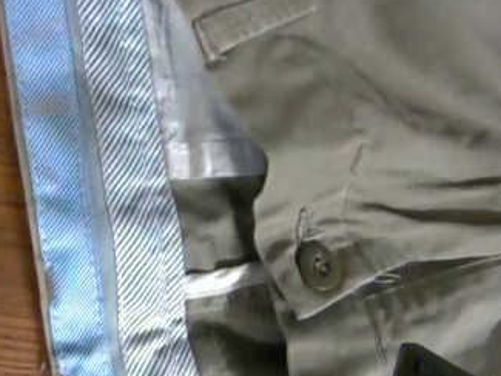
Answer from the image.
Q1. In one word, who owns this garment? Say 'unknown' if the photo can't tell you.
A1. Unknown

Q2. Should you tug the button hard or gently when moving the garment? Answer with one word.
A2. Gently

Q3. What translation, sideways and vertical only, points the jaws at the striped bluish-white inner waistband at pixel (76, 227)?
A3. Left 3 cm; up 0 cm.

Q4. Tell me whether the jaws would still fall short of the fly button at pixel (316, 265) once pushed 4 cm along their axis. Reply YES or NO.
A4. YES.

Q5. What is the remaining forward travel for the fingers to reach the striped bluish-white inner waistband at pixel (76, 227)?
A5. 5 cm.

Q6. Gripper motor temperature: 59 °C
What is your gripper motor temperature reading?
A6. It reads 59 °C.

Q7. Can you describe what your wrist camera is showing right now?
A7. I see a close-up of an olive-khaki garment, likely trousers, with a button on a fabric flap. A diagonally striped band in pale blue and white runs down the left side. A strip of brown, wood-like surface shows at the left edge, and something dark pokes in at the bottom right.

